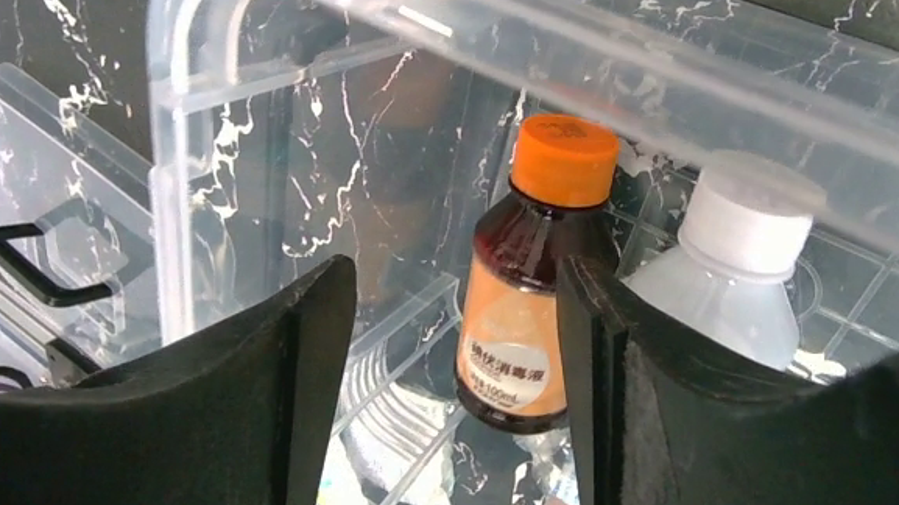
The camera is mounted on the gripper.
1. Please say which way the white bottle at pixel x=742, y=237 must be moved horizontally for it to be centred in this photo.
left
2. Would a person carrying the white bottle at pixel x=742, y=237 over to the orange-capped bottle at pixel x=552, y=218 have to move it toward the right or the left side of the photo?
left
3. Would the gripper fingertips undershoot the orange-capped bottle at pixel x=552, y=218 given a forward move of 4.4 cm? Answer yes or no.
no
